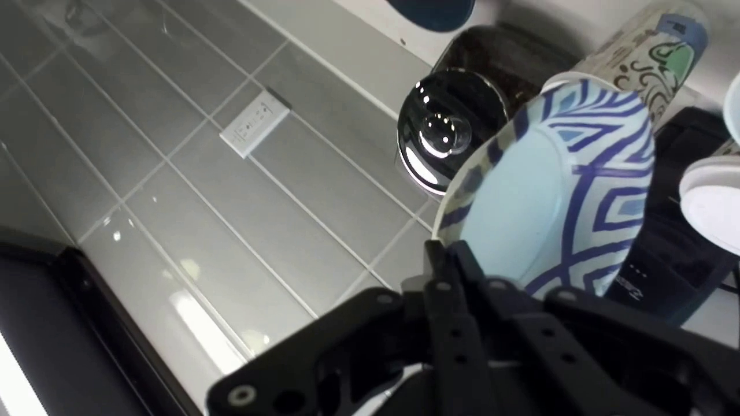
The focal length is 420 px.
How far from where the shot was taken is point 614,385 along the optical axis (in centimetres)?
7.8

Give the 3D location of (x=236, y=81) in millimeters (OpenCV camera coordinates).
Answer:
(-243, -232, 757)

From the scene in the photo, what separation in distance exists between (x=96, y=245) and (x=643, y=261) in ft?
2.550

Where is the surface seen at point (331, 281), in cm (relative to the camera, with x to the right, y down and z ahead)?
(-6.0, 10.3, 62.5)

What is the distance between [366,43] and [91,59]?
1.824 ft

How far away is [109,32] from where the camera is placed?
2.789 feet

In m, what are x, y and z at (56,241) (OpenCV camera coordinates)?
(-0.533, 0.052, 0.716)

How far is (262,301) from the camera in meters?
0.633

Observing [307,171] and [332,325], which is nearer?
[332,325]

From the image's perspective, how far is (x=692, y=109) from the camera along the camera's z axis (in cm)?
39.3

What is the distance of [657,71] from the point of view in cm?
30.9

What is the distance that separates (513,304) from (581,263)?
4.54 inches

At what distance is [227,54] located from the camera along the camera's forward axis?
77.8cm

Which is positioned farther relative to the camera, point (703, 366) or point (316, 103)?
point (316, 103)

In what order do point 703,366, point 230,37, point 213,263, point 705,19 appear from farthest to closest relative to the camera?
point 230,37 > point 213,263 > point 705,19 > point 703,366

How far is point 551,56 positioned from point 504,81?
0.069 meters

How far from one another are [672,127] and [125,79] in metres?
0.871

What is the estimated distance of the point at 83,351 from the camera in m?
0.595

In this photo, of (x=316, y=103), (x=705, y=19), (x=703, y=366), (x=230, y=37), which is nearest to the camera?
(x=703, y=366)

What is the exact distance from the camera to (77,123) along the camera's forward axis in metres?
0.797

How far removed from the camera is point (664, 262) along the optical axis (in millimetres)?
353

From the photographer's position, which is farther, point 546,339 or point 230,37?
point 230,37

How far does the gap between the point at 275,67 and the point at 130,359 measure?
0.520 meters
